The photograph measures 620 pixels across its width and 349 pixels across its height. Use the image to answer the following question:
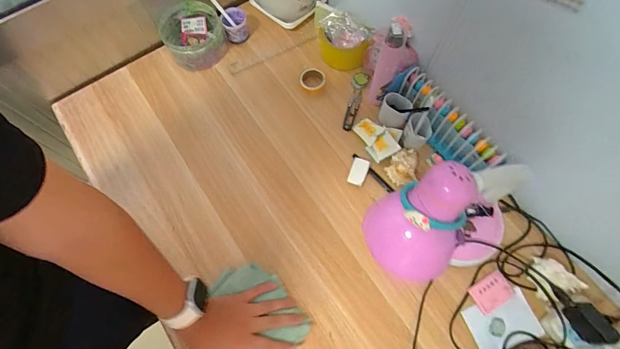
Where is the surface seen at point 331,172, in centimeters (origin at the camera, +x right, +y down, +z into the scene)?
(4.0, -0.3, 61.8)

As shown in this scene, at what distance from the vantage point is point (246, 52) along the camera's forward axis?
71.1 cm

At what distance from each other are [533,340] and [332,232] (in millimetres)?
345

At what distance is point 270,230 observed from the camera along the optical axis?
586mm

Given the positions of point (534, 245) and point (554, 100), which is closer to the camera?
point (554, 100)

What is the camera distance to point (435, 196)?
0.338 metres

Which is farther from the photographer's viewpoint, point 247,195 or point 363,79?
point 363,79

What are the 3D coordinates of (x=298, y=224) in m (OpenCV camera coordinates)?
(-0.020, 0.088, 0.588)

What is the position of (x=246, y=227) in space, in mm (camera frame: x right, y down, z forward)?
(-111, 92, 589)

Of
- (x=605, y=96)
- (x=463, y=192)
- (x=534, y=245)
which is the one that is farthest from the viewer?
(x=534, y=245)

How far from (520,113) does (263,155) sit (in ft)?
1.451

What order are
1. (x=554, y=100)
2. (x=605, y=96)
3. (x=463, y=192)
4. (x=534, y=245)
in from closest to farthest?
(x=463, y=192), (x=605, y=96), (x=554, y=100), (x=534, y=245)

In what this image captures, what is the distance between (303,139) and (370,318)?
1.092 ft

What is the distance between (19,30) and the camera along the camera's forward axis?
571 mm

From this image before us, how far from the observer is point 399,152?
0.592 meters

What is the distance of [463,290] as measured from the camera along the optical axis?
542 mm

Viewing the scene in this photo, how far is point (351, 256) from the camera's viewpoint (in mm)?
566

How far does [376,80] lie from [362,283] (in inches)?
14.14

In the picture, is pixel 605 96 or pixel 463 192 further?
pixel 605 96

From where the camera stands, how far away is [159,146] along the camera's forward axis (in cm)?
63.1

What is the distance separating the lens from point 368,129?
24.82 inches

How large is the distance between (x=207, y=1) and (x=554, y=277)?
30.39 inches

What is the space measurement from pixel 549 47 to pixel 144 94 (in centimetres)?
70.6
